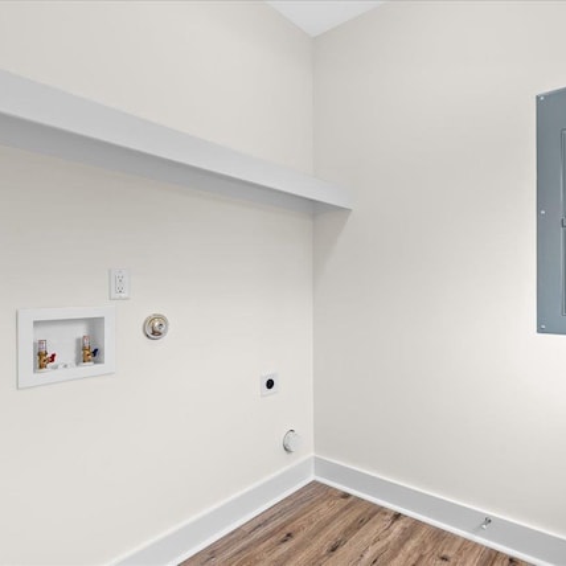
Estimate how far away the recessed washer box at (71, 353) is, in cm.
137.5
